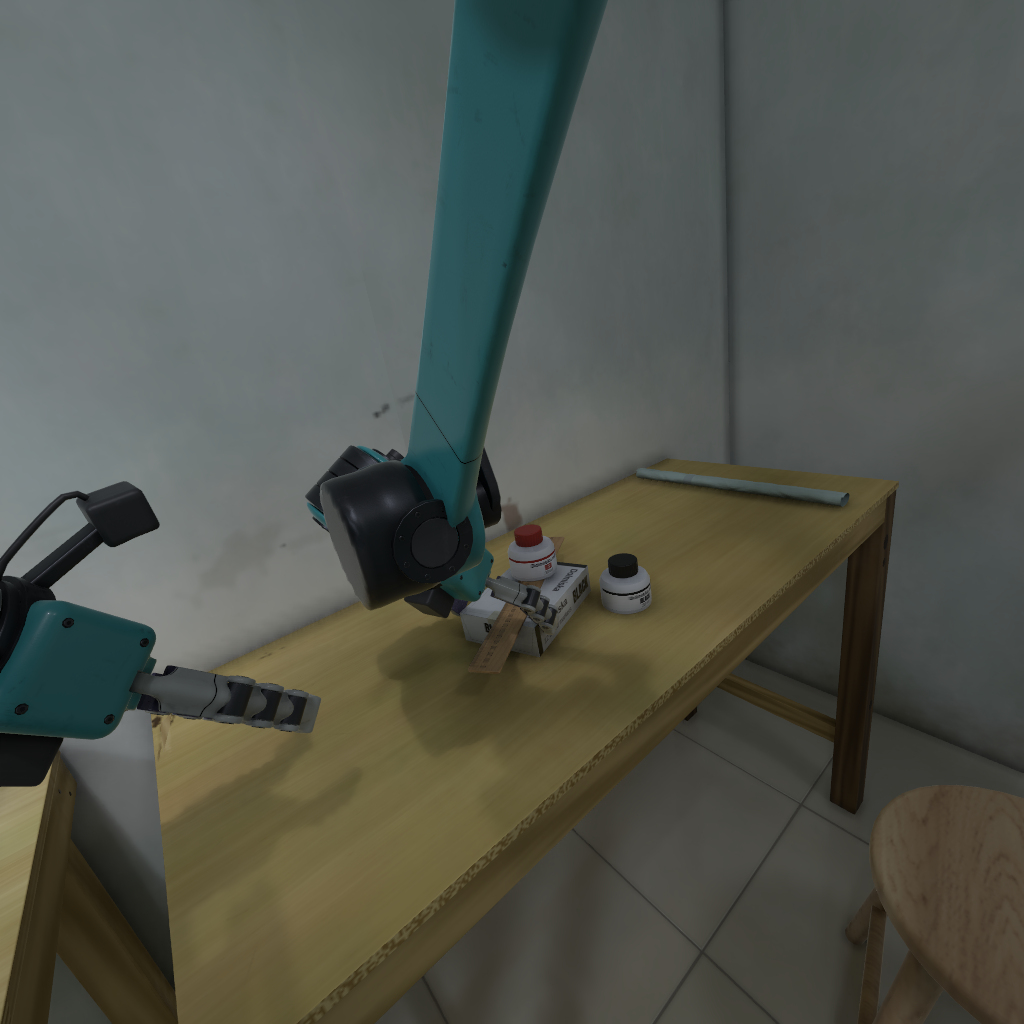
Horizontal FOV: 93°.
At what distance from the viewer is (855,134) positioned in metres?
0.937

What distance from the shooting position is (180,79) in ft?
1.706

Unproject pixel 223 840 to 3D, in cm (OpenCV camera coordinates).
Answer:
(-23.4, 26.7, 39.4)

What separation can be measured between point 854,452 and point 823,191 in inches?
22.01

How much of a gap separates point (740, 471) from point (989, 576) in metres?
0.563

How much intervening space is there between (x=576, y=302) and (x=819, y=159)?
60.7 cm

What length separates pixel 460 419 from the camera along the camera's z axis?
0.218 meters

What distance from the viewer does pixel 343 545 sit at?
28.3 centimetres

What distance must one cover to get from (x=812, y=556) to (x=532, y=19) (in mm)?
687

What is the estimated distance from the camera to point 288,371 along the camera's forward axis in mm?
633

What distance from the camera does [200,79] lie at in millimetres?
530

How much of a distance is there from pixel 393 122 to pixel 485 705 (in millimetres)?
758

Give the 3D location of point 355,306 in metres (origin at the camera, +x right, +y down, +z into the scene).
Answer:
(-0.217, -0.284, 0.671)

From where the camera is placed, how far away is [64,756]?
55.7cm

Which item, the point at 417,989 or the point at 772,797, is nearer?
the point at 417,989

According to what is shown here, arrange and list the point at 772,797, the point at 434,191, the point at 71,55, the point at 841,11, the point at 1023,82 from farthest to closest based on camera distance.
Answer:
1. the point at 772,797
2. the point at 841,11
3. the point at 1023,82
4. the point at 434,191
5. the point at 71,55

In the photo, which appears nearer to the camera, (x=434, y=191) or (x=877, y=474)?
(x=434, y=191)

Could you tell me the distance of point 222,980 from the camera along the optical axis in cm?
30.1

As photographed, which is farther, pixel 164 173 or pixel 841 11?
pixel 841 11

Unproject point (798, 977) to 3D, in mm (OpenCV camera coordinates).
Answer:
(488, 793, 825)

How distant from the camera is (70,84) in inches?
18.56

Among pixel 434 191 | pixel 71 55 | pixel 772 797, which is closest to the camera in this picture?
pixel 71 55

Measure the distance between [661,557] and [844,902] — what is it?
0.807 m
